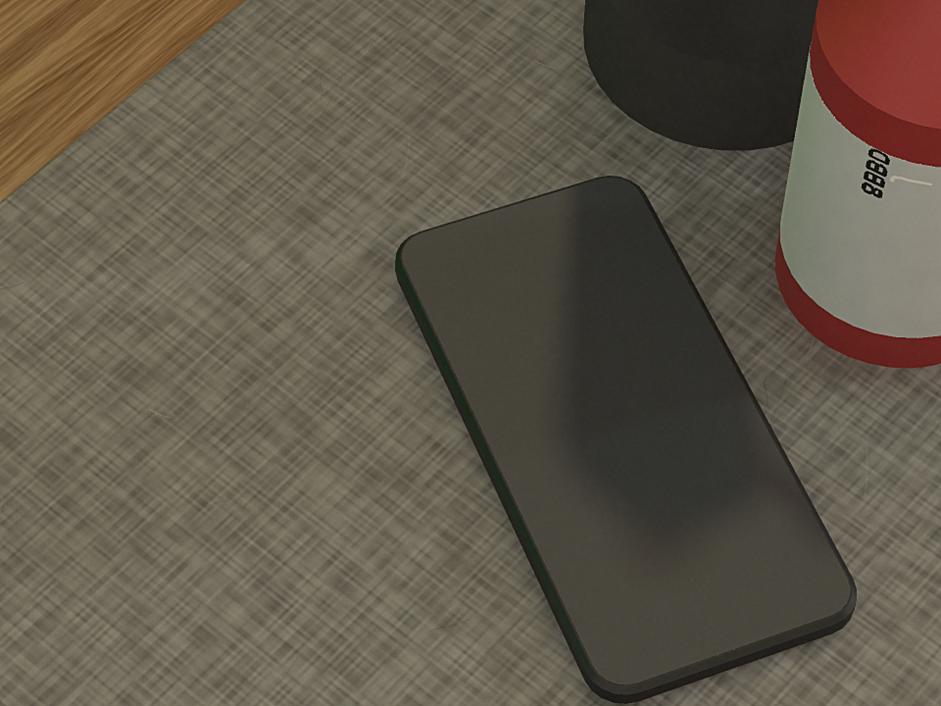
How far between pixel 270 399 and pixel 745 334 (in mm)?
136

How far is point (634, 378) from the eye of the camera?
0.800 meters

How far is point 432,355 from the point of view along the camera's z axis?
81.1 centimetres

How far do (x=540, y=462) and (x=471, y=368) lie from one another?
3.6 centimetres

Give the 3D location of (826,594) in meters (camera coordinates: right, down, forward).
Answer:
(0.094, 0.064, 0.761)

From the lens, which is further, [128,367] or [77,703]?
[128,367]

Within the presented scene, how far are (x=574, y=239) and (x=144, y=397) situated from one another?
131 millimetres

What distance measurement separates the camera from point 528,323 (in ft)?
2.658

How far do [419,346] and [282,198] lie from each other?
66 mm

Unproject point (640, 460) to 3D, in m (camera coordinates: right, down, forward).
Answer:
(0.046, 0.029, 0.784)

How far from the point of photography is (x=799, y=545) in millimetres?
770

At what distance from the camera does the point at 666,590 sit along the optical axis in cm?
76.1

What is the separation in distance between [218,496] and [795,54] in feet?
0.682

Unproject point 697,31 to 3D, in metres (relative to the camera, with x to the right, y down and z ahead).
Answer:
(0.064, -0.091, 0.817)

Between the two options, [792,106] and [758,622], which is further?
[792,106]

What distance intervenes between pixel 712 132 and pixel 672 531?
13.9cm

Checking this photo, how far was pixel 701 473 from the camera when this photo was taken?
2.567 feet

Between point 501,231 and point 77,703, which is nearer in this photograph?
point 77,703

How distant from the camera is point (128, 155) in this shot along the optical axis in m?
0.853

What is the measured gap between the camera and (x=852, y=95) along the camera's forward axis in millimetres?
734

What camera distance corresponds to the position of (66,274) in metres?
0.828
